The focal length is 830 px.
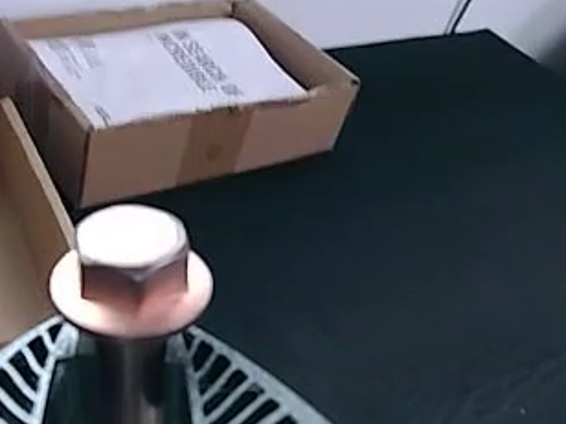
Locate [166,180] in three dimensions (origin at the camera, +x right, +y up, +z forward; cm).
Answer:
(-6.6, 1.8, 46.6)

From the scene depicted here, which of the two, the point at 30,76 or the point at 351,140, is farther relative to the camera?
the point at 351,140

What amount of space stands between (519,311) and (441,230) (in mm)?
69

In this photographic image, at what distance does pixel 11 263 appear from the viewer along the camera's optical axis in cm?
37.5

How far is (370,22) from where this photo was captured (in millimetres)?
706

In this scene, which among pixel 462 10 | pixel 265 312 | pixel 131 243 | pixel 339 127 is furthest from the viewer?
pixel 462 10

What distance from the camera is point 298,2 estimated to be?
0.637 meters

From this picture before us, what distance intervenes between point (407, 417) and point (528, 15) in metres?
0.571

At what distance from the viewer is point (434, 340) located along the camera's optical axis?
443 millimetres

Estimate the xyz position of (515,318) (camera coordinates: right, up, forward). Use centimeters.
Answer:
(12.8, -5.9, 48.0)

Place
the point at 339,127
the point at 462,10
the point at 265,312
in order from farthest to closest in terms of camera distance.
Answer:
the point at 462,10 → the point at 339,127 → the point at 265,312

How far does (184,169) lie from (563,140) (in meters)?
0.344

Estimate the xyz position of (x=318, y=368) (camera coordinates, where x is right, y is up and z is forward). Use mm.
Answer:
(17, -74, 399)

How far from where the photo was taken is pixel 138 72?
0.487 m

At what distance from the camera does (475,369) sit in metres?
0.436

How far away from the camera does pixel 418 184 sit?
1.842ft

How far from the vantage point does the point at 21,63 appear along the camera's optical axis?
44.6cm

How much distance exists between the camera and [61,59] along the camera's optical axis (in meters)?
0.471

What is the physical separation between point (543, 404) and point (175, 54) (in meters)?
0.287

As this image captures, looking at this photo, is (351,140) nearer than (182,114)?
No

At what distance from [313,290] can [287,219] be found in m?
0.058

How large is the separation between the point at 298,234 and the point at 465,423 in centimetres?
13.7
